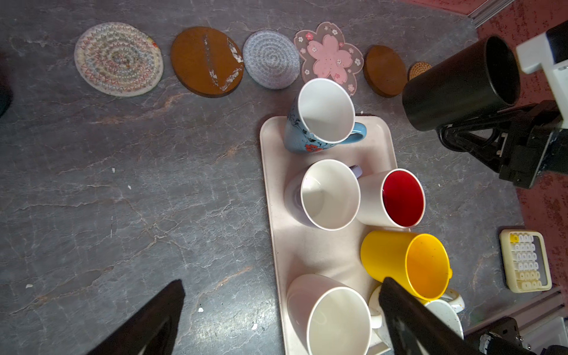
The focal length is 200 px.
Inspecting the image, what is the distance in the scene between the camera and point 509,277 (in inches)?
17.52

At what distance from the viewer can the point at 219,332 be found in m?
0.272

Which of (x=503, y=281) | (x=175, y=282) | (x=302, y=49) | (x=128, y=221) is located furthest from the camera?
(x=503, y=281)

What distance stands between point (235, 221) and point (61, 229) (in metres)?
0.206

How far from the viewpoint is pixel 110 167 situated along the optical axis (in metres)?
0.265

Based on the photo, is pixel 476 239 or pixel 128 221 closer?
pixel 128 221

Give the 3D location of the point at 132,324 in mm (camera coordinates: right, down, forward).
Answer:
(-51, 48, 68)

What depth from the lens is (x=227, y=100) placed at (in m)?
0.328

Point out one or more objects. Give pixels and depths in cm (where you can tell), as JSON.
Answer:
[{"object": "pale spiral coaster", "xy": [118, 58], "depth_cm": 28.5}, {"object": "cream keypad", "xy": [525, 261]}, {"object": "black cup", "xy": [461, 83], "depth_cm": 24.0}, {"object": "brown disc coaster", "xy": [384, 70], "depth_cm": 42.7}]

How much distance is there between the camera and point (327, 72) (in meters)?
0.392

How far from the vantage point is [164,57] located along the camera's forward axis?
31.0 cm

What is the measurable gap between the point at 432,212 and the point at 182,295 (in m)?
0.493

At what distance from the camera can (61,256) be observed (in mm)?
235

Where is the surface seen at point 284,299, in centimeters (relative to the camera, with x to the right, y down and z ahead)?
(0.4, 17.5, 30.1)

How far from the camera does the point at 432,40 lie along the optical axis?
51.1 cm

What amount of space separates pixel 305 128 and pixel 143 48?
27.2cm

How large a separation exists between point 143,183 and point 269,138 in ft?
0.627

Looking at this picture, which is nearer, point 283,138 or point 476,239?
point 283,138
